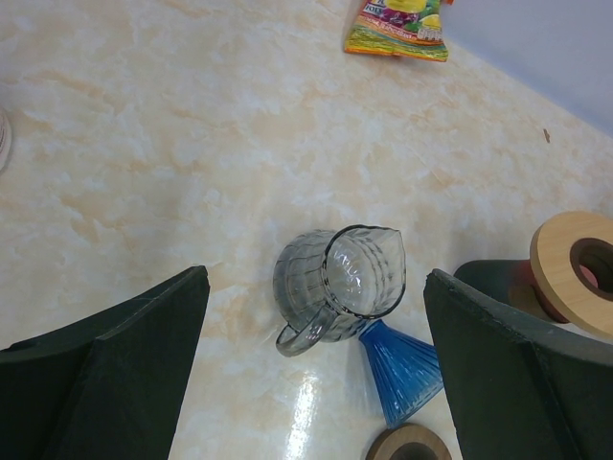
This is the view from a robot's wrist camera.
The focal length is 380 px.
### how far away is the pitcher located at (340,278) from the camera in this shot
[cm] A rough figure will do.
37 centimetres.

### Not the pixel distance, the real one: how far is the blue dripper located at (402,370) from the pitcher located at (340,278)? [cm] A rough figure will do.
10 centimetres.

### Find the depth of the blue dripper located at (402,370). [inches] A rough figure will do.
14 inches.

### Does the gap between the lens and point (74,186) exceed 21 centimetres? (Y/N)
Y.

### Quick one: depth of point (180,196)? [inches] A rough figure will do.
14 inches.

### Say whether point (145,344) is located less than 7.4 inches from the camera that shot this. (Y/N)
Y.

